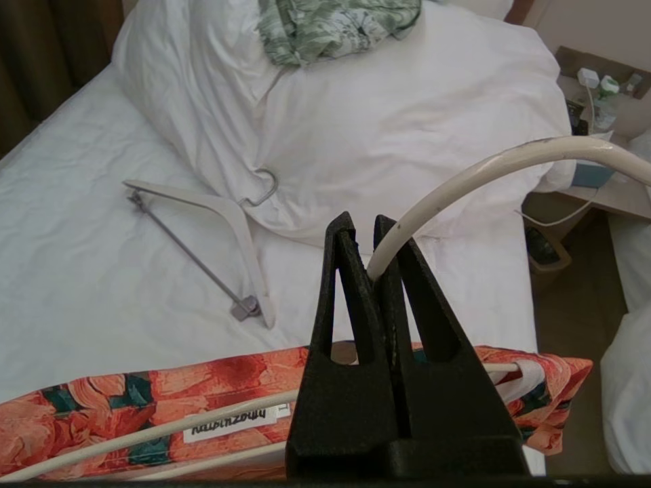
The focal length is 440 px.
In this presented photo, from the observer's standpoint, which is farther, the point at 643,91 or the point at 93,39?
the point at 93,39

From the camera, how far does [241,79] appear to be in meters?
0.837

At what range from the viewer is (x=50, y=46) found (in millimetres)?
1701

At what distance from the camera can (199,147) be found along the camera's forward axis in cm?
95.2

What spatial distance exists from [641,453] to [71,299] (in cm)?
122.5

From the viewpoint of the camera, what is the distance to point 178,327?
77.9 centimetres

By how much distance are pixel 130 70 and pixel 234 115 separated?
37.9 centimetres

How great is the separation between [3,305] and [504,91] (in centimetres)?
101.4

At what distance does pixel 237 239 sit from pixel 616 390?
37.89 inches

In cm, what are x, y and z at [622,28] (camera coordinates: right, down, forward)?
(88.5, -64.3, 128.4)

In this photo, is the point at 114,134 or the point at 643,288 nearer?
the point at 114,134

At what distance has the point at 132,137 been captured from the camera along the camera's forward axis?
1047 mm

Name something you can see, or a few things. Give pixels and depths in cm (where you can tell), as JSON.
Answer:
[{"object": "grey bar", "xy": [191, 256], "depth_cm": 87.3}, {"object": "hanger", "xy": [510, 158]}, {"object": "white label", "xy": [231, 421]}]

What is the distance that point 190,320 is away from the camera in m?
0.790

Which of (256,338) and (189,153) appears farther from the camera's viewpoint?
(189,153)

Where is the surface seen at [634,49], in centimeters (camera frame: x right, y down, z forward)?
(94.1, -59.4, 131.0)

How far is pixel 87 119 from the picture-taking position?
1.061m

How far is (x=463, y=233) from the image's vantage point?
3.273 feet
